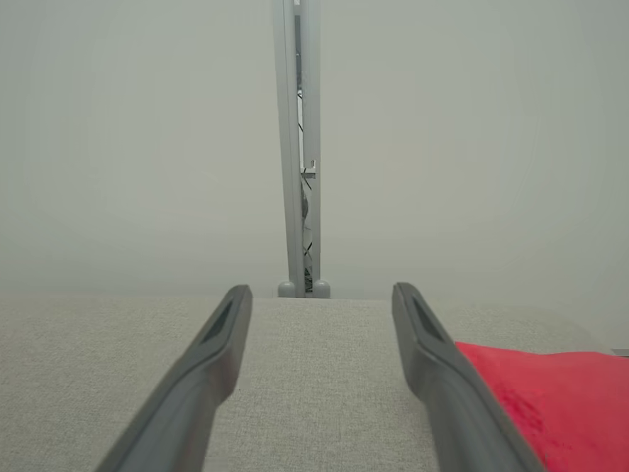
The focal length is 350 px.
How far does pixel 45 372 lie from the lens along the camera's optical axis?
327 mm

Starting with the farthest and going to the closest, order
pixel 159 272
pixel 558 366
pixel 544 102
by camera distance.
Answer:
pixel 159 272 → pixel 544 102 → pixel 558 366

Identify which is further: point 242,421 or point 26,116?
point 26,116

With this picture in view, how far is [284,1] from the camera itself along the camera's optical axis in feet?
2.027

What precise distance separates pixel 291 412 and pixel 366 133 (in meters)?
0.525

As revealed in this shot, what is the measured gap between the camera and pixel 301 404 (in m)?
0.291

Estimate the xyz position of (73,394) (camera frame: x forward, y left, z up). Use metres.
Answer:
(0.298, 0.214, -0.141)

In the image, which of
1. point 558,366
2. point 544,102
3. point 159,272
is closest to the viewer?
point 558,366

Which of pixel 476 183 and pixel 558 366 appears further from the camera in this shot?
pixel 476 183

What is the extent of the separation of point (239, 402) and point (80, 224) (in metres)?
0.659

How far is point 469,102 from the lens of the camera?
634 mm

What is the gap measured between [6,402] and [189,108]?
0.543 meters

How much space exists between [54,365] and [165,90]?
51.7 centimetres

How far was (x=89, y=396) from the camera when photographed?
0.297m

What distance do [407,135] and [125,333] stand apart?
0.557 meters

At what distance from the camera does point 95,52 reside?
0.654m

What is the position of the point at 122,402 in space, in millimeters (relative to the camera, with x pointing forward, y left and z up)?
(290, 166, -143)

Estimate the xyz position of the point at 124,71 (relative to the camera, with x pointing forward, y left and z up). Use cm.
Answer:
(66.2, 34.8, 30.1)

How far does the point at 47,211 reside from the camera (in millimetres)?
750

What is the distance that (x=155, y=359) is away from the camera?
1.123 feet

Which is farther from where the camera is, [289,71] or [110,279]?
[110,279]

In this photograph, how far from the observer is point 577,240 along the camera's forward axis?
69.1 cm

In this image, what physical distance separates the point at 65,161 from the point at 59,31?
0.233m
